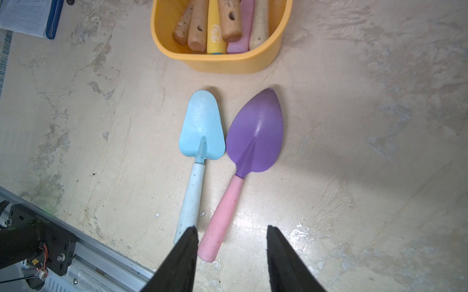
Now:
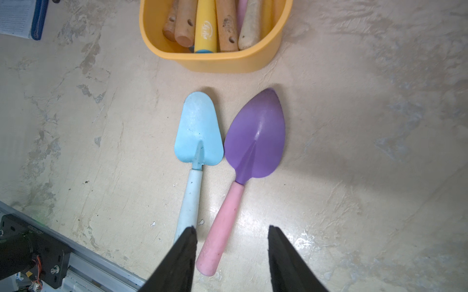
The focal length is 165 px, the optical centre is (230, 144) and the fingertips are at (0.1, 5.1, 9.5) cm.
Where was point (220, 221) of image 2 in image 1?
[220, 212]
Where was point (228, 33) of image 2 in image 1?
[234, 36]
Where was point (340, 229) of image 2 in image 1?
[333, 222]
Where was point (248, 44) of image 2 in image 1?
[251, 47]
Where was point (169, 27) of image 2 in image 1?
[176, 30]
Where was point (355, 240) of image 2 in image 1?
[347, 232]
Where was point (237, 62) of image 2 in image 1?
[240, 63]
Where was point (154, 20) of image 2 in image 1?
[165, 24]
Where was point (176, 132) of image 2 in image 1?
[181, 128]
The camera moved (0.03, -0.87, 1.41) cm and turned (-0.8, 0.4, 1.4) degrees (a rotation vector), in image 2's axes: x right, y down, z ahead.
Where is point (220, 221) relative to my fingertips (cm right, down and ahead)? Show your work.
Same point in image 1: (220, 212)
Lens distortion: small, but non-square pixels can throw off triangulation
Depth ≈ 19.7 cm
Right of the camera ≈ -1.3 cm
Down from the camera ≈ 8.7 cm
From the fingertips = (right, down, depth) − fingertips = (-1.3, 8.7, 19.7) − (0.1, 5.1, 9.5) = (-1.4, 3.6, 10.2) cm
Is that point where the fingertips would close? no
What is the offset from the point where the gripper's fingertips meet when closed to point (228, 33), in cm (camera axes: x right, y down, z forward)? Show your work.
Same point in image 1: (234, 36)
Lens distortion: small
Without the rotation = (234, 36) rotated by (0.8, -0.4, -1.4) degrees = (230, 33)
Disparity in x = 230 − 228 = 2 px, too small to triangulate
Depth ≈ 17.2 cm
Right of the camera ≈ -0.3 cm
Down from the camera ≈ -10.9 cm
From the fingertips = (right, down, depth) − fingertips = (-0.3, -10.9, 17.2) − (0.1, 5.1, 9.5) = (-0.4, -16.0, 7.7) cm
Is that point where the fingertips would close? no
